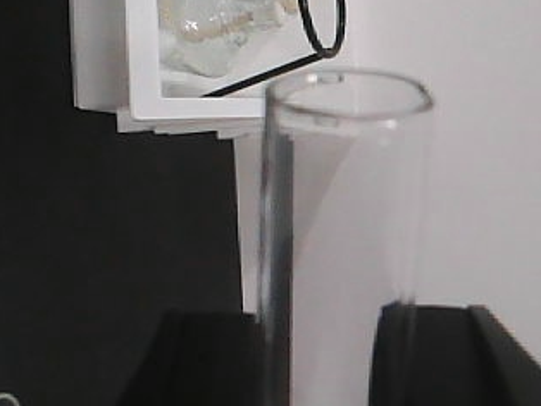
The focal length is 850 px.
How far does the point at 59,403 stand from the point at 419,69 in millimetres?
345

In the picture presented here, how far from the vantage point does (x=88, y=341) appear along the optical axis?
0.511 meters

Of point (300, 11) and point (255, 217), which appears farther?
point (255, 217)

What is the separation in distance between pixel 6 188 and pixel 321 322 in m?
0.368

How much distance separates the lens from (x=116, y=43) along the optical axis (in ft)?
1.591

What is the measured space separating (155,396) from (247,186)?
59.9cm

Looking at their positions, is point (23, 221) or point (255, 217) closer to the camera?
point (23, 221)

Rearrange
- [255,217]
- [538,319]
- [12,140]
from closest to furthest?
[12,140]
[538,319]
[255,217]

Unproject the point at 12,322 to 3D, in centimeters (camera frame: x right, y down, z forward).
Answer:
(-13.0, 6.0, 45.0)

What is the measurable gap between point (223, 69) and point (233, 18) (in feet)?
0.127

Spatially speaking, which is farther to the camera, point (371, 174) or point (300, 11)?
point (300, 11)

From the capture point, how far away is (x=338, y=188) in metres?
0.106

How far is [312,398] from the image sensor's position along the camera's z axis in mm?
104

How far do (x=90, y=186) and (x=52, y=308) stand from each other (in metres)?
0.077

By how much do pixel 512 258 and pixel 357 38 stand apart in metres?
0.204

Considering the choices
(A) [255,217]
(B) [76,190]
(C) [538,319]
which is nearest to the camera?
(B) [76,190]

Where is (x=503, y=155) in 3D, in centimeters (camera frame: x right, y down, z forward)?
(17.1, -3.5, 61.8)

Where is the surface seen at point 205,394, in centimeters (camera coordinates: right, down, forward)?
(-0.7, 2.2, 10.0)

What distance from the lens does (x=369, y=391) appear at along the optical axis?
10.3 centimetres

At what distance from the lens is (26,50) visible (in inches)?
18.35

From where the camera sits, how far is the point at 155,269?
58.3 centimetres

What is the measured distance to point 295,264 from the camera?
108 millimetres

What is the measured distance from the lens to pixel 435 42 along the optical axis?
0.633m
